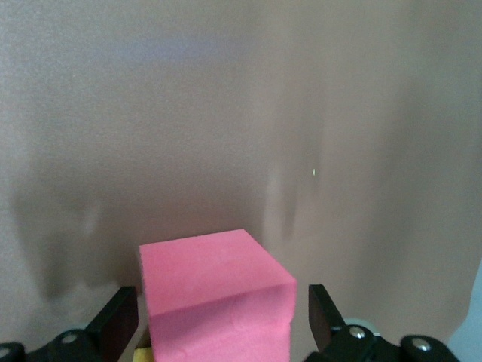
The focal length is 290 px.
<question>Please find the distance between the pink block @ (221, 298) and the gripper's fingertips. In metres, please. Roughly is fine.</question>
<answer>0.06 m.</answer>
